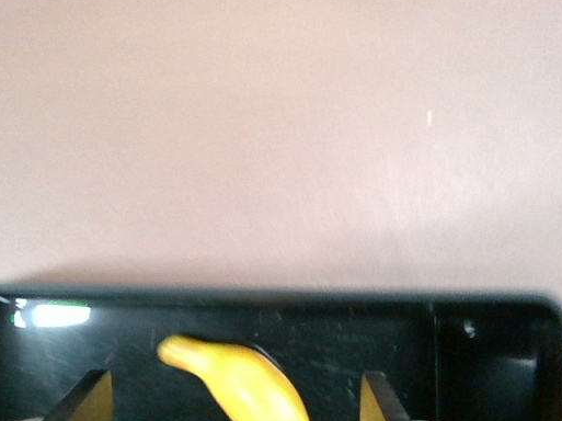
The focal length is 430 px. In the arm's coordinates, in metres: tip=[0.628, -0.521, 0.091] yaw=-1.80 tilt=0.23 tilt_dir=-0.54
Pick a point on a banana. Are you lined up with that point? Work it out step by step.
Banana: pixel (265, 407)
Where the gripper would land: (236, 364)
Offset right in the image: about 0.015 m
Offset up in the image: about -0.021 m
Image right, in the arm's axes = (cos(yaw), sin(yaw)) = (cos(-1.80), sin(-1.80)) = (-0.227, -0.974)
Image up, in the arm's axes = (-sin(yaw), cos(yaw)) = (0.974, -0.227)
Move = offset right * image right + offset up * image up = 0.015 * (-0.227, -0.974) + (-0.021) * (0.974, -0.227) = (-0.024, -0.010) m
Goal = tip + move = (0.628, -0.521) + (-0.024, -0.010) = (0.604, -0.531) m
Length of the move = sqrt((-0.024)^2 + (-0.010)^2) = 0.026 m
Lined up (within 0.02 m)? 0.026 >= 0.02, so no
